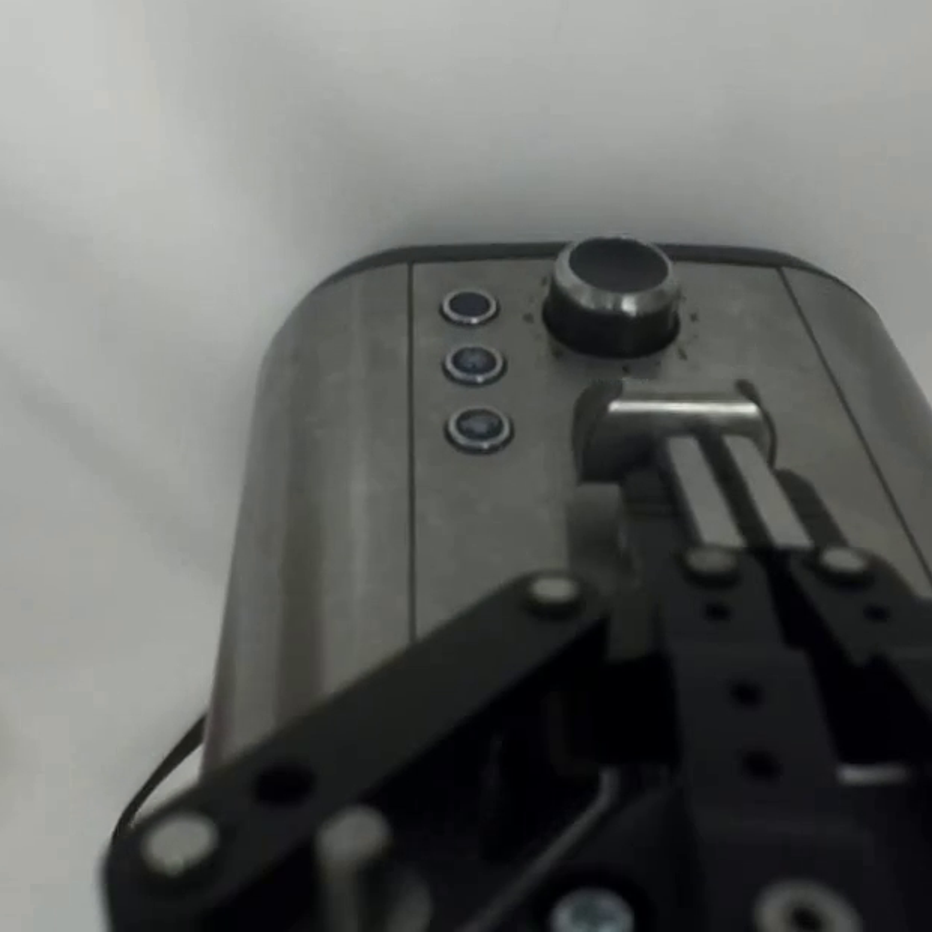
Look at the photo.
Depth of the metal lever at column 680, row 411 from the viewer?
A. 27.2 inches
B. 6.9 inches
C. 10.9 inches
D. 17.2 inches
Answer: B
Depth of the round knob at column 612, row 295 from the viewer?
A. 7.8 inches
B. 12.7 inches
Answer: A
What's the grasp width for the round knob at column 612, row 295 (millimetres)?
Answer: 25 millimetres
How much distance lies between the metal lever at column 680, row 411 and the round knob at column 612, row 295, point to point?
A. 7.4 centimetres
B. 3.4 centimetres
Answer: B
